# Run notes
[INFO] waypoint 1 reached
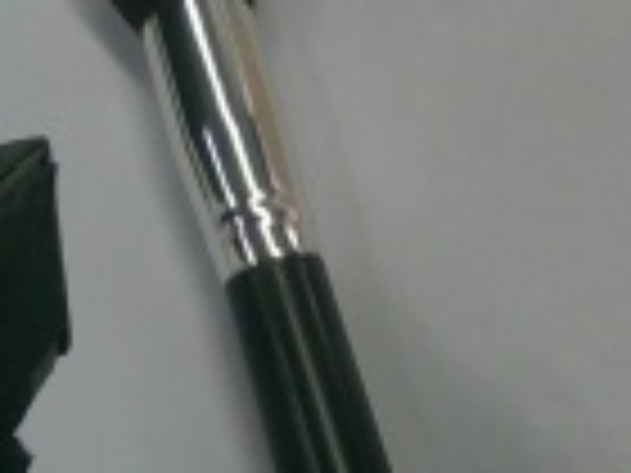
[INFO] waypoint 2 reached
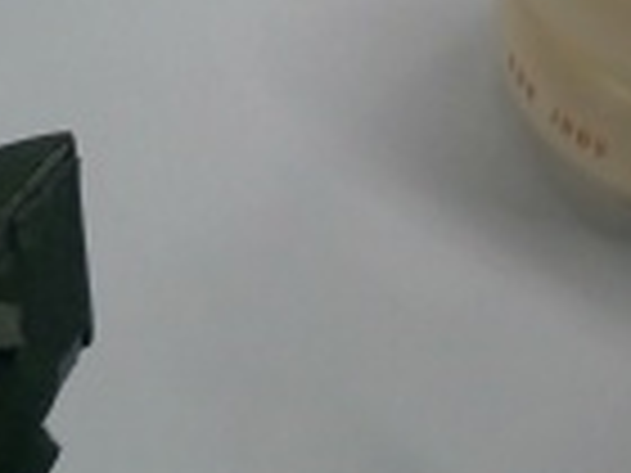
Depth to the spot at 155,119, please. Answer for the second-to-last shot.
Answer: 18.8 cm
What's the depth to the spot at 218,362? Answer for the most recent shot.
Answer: 19.9 cm
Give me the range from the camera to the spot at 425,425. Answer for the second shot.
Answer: 18.6 cm
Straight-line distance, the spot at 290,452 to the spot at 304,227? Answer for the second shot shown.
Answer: 5.0 cm
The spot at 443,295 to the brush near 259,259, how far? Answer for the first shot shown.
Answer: 3.5 cm
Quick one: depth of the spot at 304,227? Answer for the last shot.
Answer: 21.4 cm
